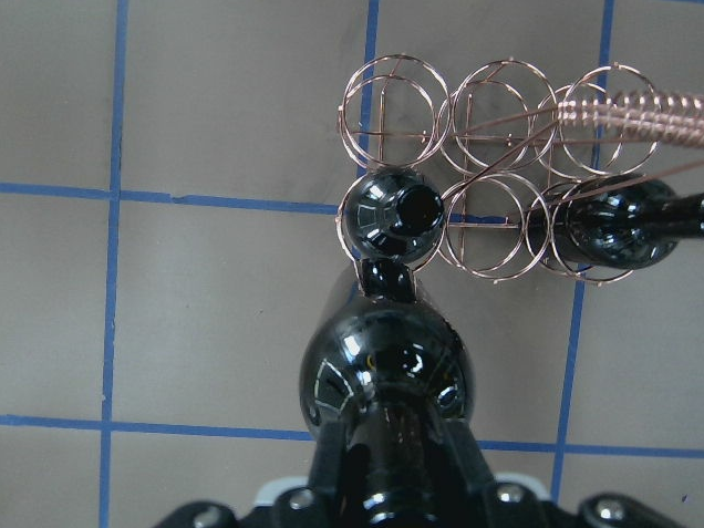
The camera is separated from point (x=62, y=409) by 53.6 cm.
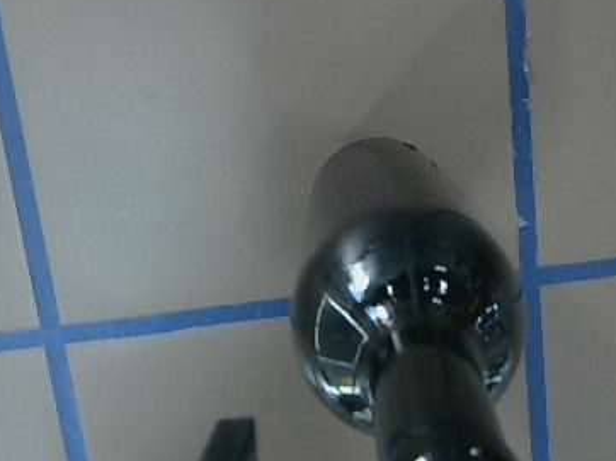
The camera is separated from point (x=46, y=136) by 38.3 cm.
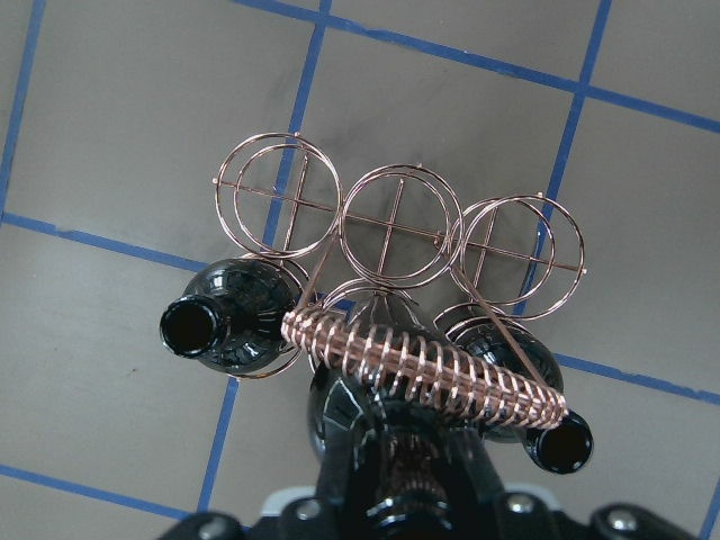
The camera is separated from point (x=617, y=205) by 47.1 cm.
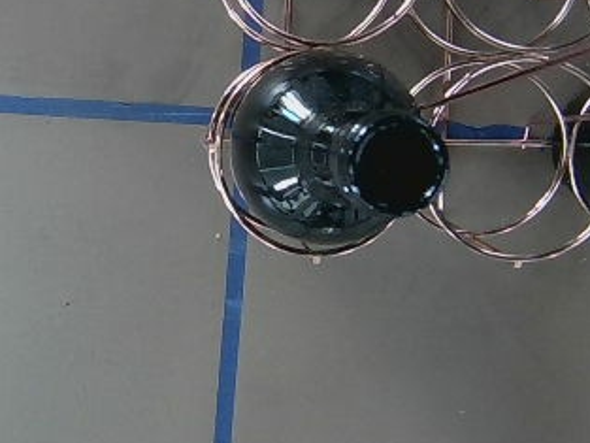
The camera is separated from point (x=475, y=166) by 49.5 cm.
